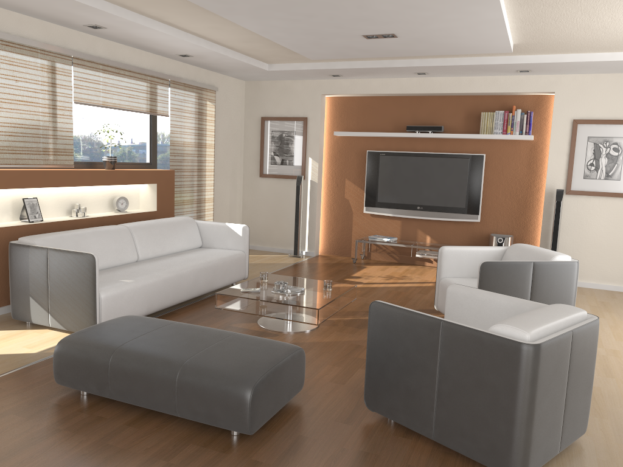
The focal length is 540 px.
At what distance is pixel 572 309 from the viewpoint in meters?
2.68

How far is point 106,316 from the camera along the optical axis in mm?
3998

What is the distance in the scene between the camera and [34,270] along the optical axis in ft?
13.4

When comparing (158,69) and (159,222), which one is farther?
(158,69)

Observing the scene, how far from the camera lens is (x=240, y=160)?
8075 mm

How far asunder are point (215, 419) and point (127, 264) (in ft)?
8.81

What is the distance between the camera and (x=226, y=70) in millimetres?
7119

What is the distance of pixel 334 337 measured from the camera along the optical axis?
427cm

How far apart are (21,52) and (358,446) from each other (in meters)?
4.19

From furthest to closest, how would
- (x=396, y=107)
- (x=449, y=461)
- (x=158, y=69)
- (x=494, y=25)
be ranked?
(x=396, y=107)
(x=158, y=69)
(x=494, y=25)
(x=449, y=461)

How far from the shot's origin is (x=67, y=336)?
309cm

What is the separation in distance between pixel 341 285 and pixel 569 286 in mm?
1866

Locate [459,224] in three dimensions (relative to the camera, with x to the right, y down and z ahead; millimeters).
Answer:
(1994, -127, 7261)

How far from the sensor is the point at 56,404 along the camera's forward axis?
296cm

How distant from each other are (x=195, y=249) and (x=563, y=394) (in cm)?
423

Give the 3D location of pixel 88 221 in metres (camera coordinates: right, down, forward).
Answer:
(-2.20, -0.12, 5.32)

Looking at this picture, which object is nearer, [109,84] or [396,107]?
[109,84]

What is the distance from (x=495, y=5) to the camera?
12.4 ft

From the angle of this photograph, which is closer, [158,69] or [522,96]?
[158,69]

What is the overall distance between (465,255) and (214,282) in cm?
241

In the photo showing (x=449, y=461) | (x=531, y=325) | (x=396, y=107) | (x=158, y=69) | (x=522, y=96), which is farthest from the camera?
(x=396, y=107)

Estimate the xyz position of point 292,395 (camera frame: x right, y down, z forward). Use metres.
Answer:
(-0.11, 0.90, 3.00)

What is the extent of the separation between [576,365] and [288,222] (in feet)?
18.7
